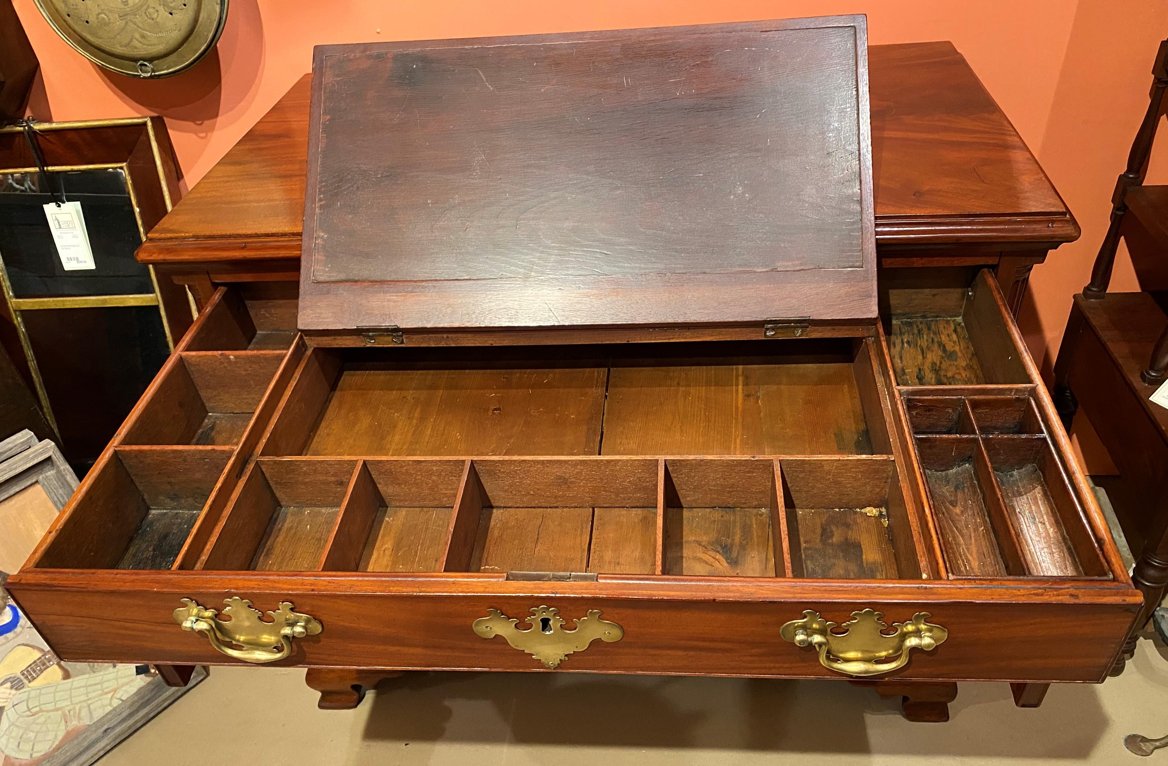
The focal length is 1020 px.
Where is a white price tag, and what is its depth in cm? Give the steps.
Location: (70, 235)
Endpoints: (55, 202), (82, 269)
Size in pixels = √((82 - 55)² + (269 - 202)²) = 72 px
Real size ≈ 8.8 cm
Distance = focal length · real size / size in pixels = 1020 · 8.8 / 72 = 124.7 cm
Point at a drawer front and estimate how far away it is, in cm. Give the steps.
Location: (634, 608)
Endpoints: (21, 600), (1125, 633)
Size in pixels = √((1125 - 21)² + (633 - 600)²) = 1104 px
Real size ≈ 78.0 cm
Distance = focal length · real size / size in pixels = 1020 · 78.0 / 1104 = 72.1 cm
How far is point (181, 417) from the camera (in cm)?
95.0
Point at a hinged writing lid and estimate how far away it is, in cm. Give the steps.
Location: (590, 180)
Endpoints: (305, 203), (870, 161)
Size in pixels = √((870 - 305)² + (203 - 161)²) = 567 px
Real size ≈ 46.5 cm
Distance = focal length · real size / size in pixels = 1020 · 46.5 / 567 = 83.7 cm
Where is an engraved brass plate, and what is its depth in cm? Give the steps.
Location: (863, 641)
Endpoints: (779, 634), (944, 641)
Size in pixels = √((944 - 779)² + (641 - 634)²) = 165 px
Real size ≈ 11.4 cm
Distance = focal length · real size / size in pixels = 1020 · 11.4 / 165 = 70.5 cm
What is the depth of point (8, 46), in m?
1.162
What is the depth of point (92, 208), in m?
1.252
